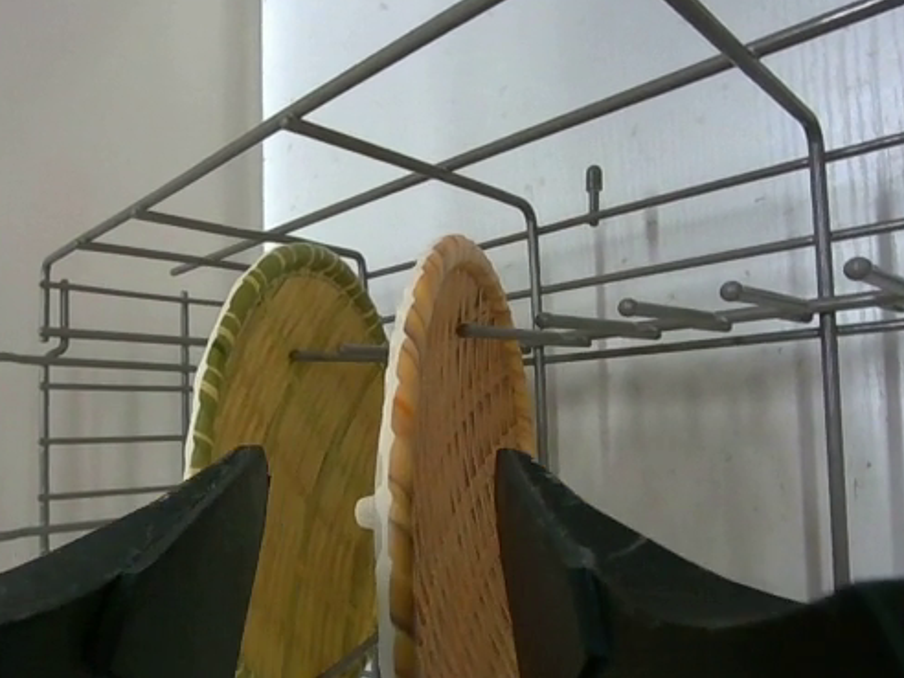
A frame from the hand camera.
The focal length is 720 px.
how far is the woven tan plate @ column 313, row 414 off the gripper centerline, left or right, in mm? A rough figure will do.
34 millimetres to the left

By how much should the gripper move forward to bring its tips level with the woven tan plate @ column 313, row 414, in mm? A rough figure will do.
approximately 84 millimetres

